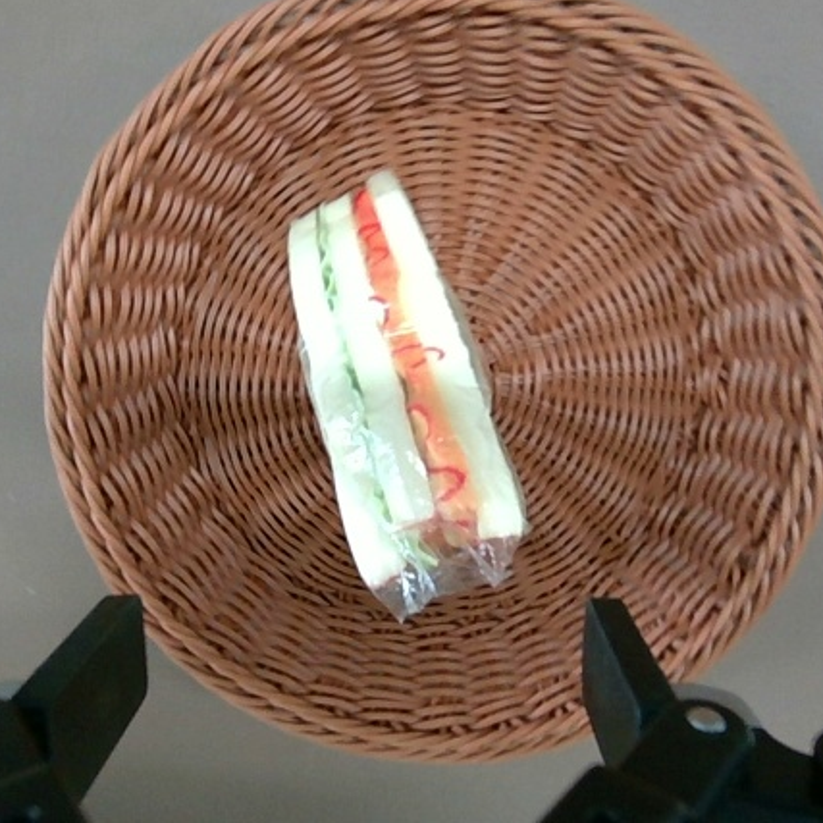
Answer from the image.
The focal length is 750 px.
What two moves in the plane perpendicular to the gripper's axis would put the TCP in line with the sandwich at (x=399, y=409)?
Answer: Right: 0.2 in and up: 1.2 in.
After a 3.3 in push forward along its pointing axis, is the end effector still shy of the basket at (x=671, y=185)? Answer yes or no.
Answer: Yes.
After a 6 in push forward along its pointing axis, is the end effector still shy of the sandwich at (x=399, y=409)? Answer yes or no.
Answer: No.
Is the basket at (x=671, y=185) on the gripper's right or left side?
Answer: Right.
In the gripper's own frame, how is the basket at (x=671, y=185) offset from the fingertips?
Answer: Right: 4.3 in, up: 4.0 in and forward: 5.7 in.
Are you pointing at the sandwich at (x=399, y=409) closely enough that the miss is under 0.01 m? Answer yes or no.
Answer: No.
